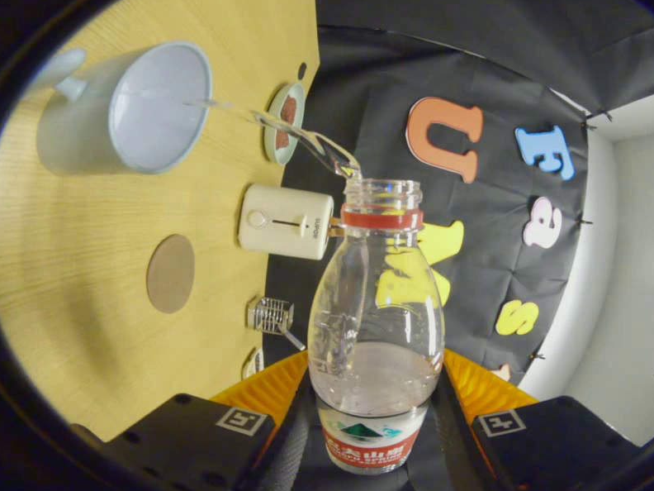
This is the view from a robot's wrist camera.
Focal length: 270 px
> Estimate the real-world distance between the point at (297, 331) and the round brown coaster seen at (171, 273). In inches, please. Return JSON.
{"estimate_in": 26.7}
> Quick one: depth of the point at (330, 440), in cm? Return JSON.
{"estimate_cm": 11.0}
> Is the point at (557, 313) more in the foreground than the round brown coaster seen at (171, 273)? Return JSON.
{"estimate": false}
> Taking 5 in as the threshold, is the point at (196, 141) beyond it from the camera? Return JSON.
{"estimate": true}
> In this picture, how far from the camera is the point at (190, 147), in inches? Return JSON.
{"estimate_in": 9.4}
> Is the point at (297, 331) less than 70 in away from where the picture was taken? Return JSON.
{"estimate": true}
